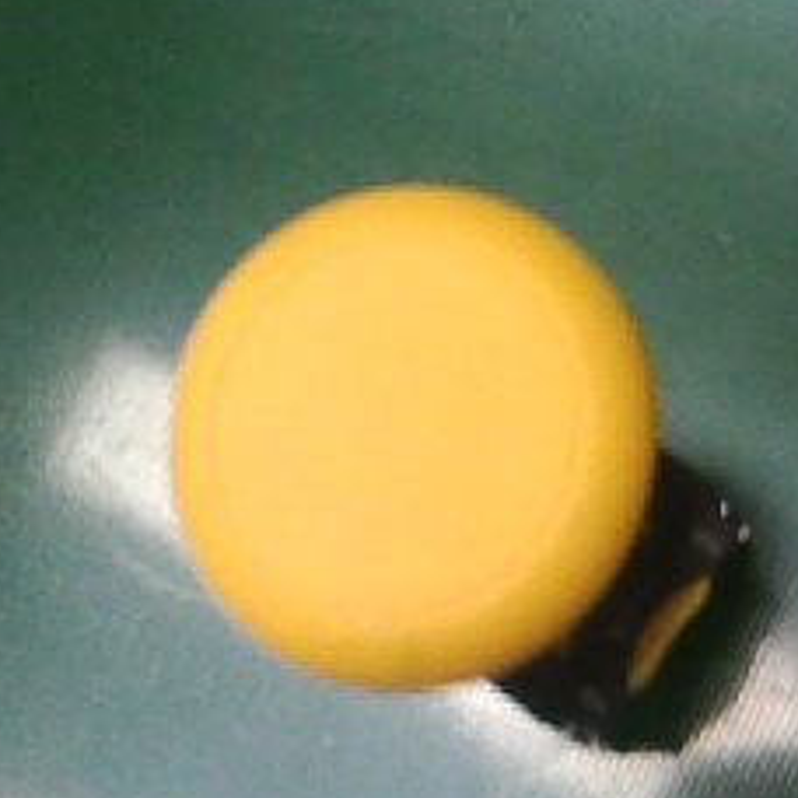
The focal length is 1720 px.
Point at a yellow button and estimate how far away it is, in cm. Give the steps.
Location: (414, 428)
Edges: (416, 187), (416, 684)
Size in the image = 684 − 187 = 497 px
Real size ≈ 3.6 cm
Depth = focal length × real size / size in the image = 1720 × 3.6 / 497 = 12.5 cm
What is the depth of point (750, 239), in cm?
20.4
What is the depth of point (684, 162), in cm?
20.7
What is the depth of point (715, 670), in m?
0.197
